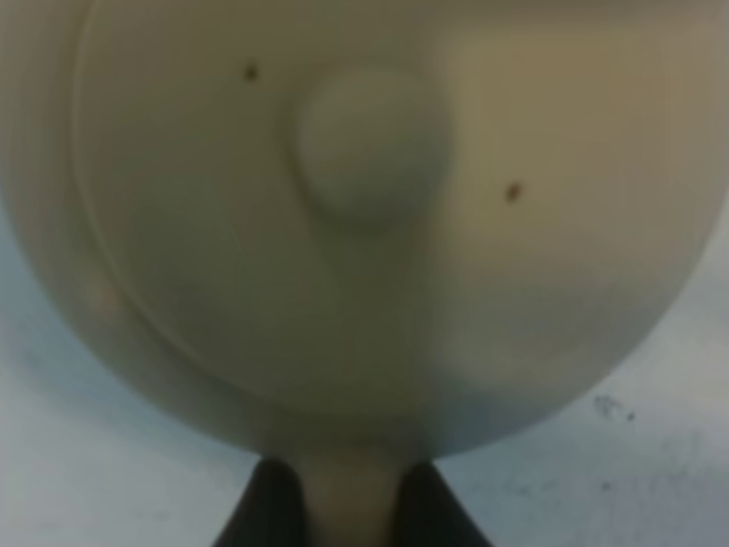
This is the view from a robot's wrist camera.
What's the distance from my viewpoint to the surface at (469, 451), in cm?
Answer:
I'd say 22.5 cm.
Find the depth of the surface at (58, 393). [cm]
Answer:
Roughly 27.2 cm.
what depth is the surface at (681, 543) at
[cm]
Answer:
About 23.1 cm.
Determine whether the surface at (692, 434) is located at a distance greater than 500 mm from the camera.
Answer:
No.
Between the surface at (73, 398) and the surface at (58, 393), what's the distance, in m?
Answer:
Best guess: 0.005 m.
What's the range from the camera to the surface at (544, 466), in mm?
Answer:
It's 234 mm away.
